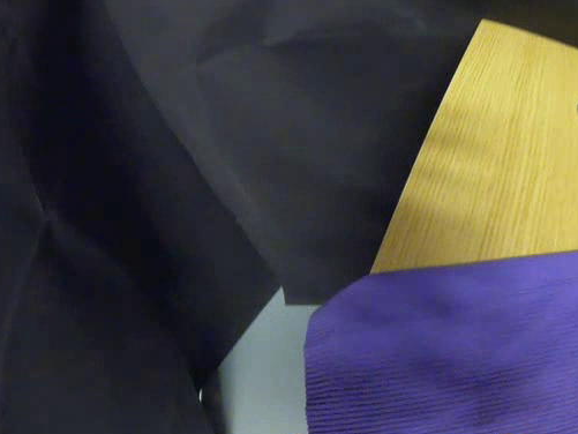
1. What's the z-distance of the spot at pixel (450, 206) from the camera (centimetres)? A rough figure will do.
21 cm
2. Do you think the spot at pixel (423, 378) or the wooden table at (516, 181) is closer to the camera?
the spot at pixel (423, 378)
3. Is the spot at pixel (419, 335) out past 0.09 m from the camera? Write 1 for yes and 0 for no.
1
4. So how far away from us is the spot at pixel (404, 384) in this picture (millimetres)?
152 mm
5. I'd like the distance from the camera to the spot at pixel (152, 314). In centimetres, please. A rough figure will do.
53 cm
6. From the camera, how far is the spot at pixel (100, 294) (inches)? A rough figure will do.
16 in
